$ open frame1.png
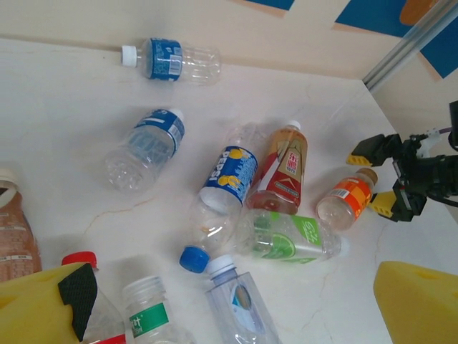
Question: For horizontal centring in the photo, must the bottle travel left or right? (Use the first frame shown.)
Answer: right

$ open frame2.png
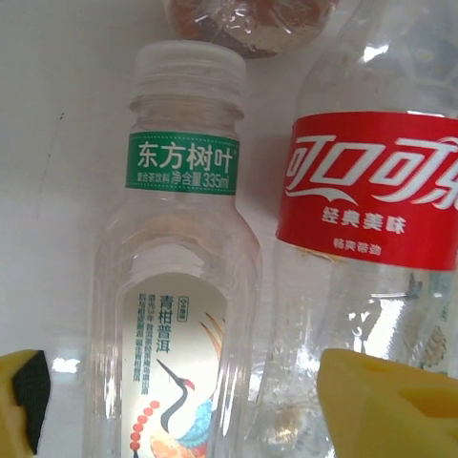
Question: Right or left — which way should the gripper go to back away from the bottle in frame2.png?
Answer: left

